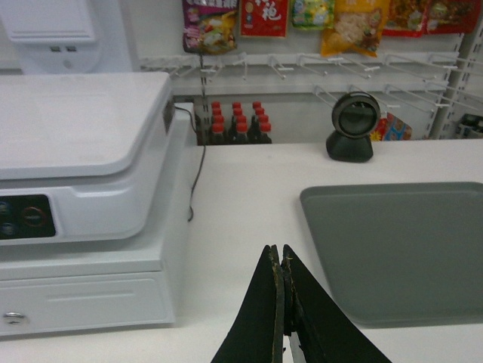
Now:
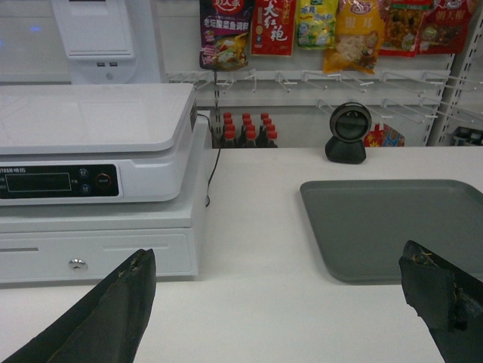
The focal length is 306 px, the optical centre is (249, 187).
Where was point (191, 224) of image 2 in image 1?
[161, 267]
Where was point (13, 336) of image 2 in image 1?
out of view
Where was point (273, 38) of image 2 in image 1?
[265, 17]
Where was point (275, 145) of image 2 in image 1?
[269, 139]
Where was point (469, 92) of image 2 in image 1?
[477, 76]
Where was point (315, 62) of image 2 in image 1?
[312, 44]
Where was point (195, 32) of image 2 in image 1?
[177, 10]
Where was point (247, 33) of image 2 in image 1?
[235, 11]
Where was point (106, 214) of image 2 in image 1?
[45, 257]
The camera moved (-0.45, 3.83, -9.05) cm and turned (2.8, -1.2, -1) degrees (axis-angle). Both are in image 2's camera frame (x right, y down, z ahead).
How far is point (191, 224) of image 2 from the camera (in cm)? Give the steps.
Same point in image 1: (161, 267)
Lens distortion: small
With the camera's turn undone = (161, 267) rotated by (-2.8, 1.2, 1) degrees = (165, 281)
Disparity in y = 281 - 224 = 57 px
Pixels from centre = 281 - 187 = 94 px
Depth = (focal length * move down - pixels from centre * move ahead) / disparity = (306 * 3.83 - 94 * (-9.05)) / 57 = (1171.98 - (-850.7)) / 57 = 2022.68 / 57 = 35.5 cm
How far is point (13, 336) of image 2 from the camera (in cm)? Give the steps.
Same point in image 1: out of view, so can't triangulate
Depth by eye: about 33.2 cm
